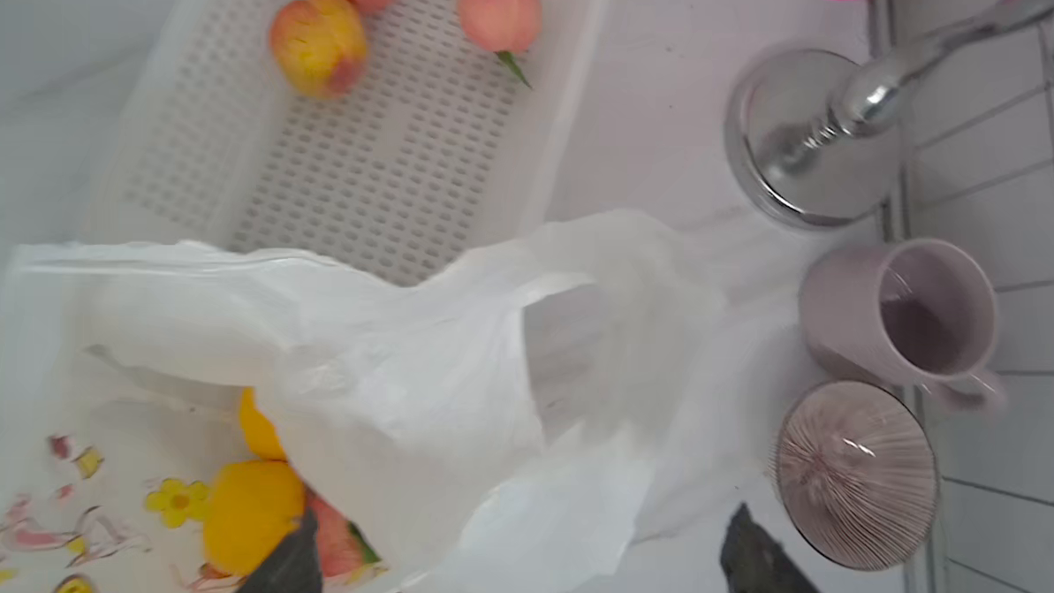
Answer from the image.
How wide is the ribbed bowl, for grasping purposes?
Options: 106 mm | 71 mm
106 mm

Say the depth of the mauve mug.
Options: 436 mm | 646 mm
436 mm

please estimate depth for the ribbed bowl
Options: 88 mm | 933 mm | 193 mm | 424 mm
424 mm

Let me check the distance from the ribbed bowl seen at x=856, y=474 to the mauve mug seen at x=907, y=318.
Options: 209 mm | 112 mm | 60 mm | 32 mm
112 mm

